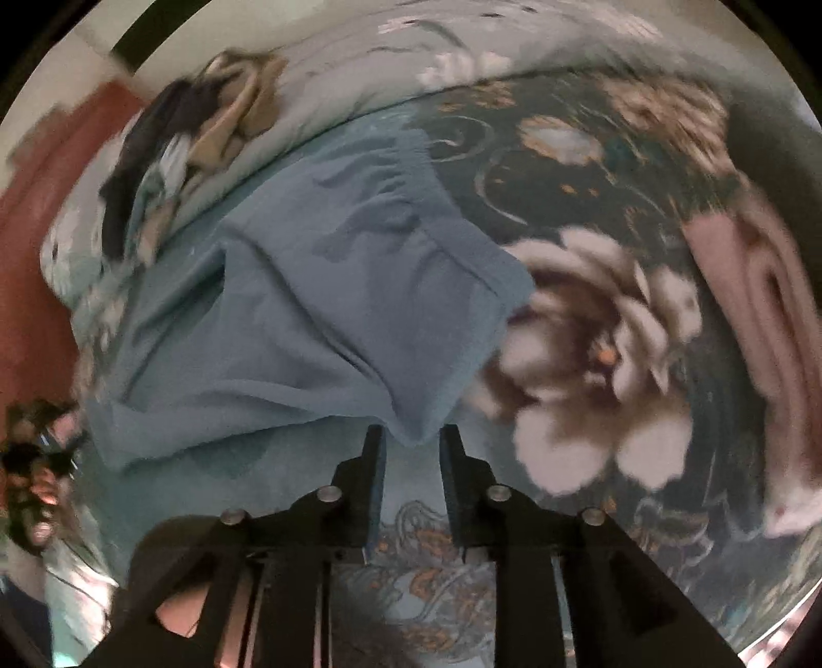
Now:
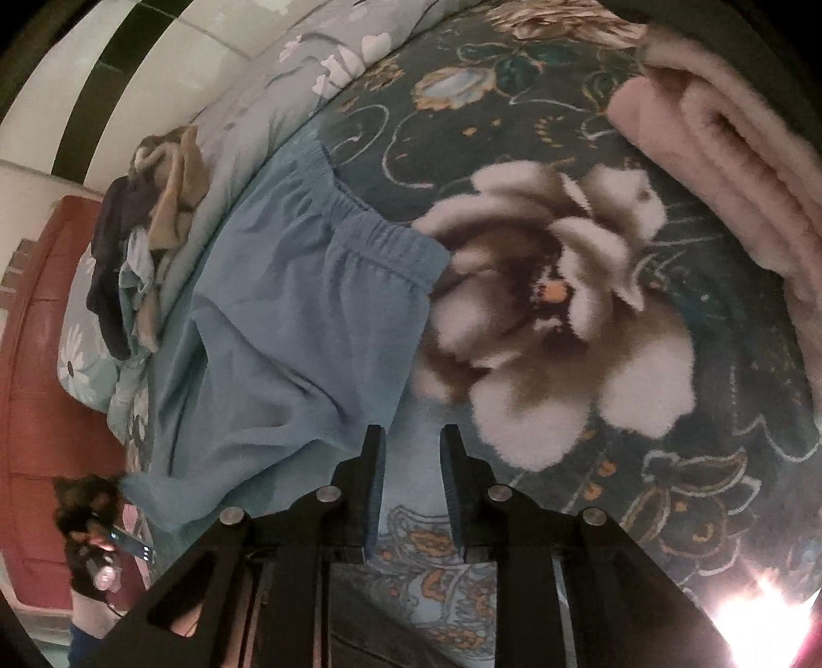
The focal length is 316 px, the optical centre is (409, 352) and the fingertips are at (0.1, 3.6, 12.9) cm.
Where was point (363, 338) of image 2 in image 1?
[439, 336]
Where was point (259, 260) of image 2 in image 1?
[326, 218]
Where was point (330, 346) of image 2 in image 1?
[397, 331]
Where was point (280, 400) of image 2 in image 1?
[320, 365]
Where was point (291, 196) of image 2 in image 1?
[379, 169]
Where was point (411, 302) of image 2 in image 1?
[496, 320]
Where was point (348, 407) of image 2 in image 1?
[403, 397]
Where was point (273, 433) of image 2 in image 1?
[293, 394]
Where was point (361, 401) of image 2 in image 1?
[422, 395]
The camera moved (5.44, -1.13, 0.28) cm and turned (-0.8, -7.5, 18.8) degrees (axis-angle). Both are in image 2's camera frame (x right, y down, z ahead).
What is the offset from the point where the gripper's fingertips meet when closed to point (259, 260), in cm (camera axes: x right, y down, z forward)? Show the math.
Same point in image 1: (326, 218)
Lens distortion: too large to triangulate
Depth ≈ 22.5 cm
Right of the camera ≈ -12.1 cm
Down from the camera ≈ -7.4 cm
From the fingertips = (right, down, depth) − fingertips = (-12.1, -7.4, 22.5) − (0.1, 3.6, 12.9) = (-12.2, -11.0, 9.6) cm
Would the fingertips close on that exact spot? no
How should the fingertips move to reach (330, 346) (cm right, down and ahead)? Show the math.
Same point in image 1: (397, 331)
Lens distortion: small
Corrected for the turn = (397, 331) rotated by (0.8, 7.5, -18.8) degrees = (431, 325)
Shift in x = 431 − 330 = 101 px
Pixels from centre = 431 − 409 = 22 px
Depth = (focal length × move right − pixels from centre × move ahead) / shift = (316 × 5.44 − 22 × 0.28) / 101 = (1719.04 − 6.16) / 101 = 1712.88 / 101 = 17.0 cm
Right of the camera ≈ -4.4 cm
Down from the camera ≈ -0.3 cm
From the fingertips = (right, down, depth) − fingertips = (-4.4, -0.3, 17.0) − (0.1, 3.6, 12.9) = (-4.5, -3.9, 4.1) cm
Would the fingertips close on that exact spot? no
